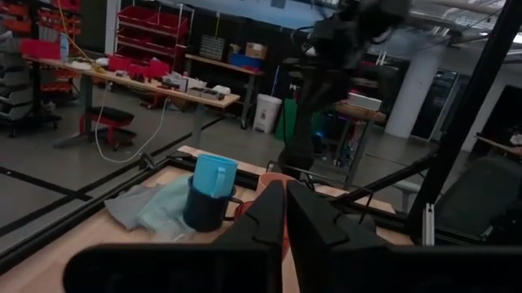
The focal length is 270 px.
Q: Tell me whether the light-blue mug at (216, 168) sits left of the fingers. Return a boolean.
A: True
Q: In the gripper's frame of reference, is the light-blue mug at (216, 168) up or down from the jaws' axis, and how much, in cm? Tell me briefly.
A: You'd move 15.4 centimetres down.
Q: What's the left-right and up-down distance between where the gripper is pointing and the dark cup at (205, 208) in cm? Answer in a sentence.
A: To line the gripper up with the dark cup at (205, 208), it should move 12.5 centimetres left and 23.7 centimetres down.
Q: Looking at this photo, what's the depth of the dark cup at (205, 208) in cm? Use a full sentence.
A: The distance from the camera to the dark cup at (205, 208) comes out to 52.7 centimetres.
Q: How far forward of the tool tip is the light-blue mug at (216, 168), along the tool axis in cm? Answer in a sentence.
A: The light-blue mug at (216, 168) lies ahead of the gripper tips, along the gripper axis, by 37.2 centimetres.
